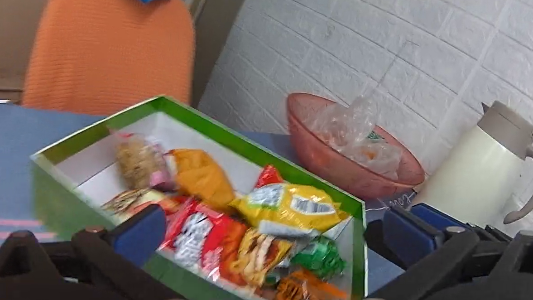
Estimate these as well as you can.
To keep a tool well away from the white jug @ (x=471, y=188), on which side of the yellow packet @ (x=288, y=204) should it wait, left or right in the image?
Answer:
left
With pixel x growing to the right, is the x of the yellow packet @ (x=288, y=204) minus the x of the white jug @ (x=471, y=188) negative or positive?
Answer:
negative
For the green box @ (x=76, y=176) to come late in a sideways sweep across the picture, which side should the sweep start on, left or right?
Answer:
right
